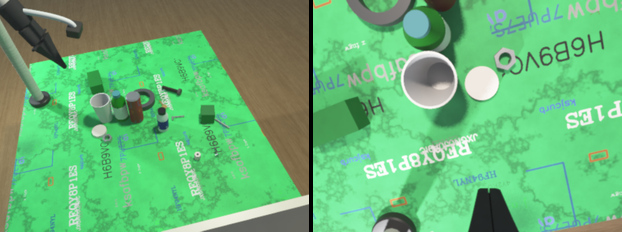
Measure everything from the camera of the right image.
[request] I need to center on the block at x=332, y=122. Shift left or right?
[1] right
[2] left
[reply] 2
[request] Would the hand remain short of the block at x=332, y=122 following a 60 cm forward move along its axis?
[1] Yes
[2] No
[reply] 2
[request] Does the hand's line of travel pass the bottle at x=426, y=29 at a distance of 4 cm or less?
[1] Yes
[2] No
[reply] 2
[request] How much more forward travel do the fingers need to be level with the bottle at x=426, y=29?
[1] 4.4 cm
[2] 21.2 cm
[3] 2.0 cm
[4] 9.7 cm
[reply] 2
